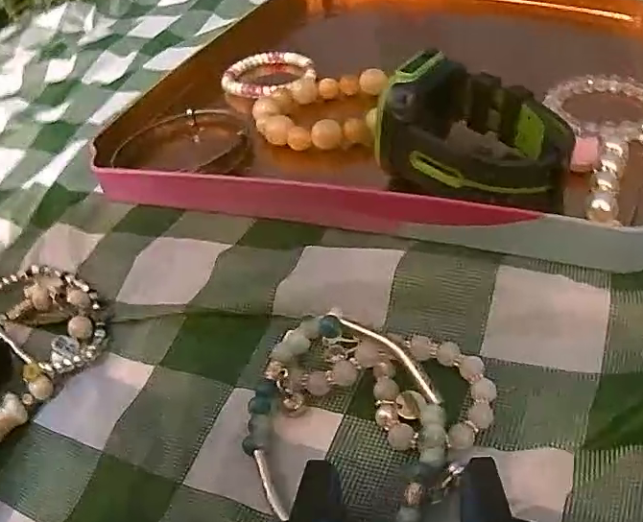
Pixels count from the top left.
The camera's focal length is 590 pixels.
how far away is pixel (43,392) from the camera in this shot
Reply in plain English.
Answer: Relative to the camera, pixel (43,392) sits at a depth of 0.166 m.
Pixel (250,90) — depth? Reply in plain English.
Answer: The distance between the camera and pixel (250,90) comes out to 0.283 m.
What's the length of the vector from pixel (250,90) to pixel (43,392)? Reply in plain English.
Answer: The estimated distance from pixel (43,392) to pixel (250,90) is 0.176 m.
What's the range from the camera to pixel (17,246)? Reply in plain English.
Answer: The distance from the camera to pixel (17,246) is 0.231 m.
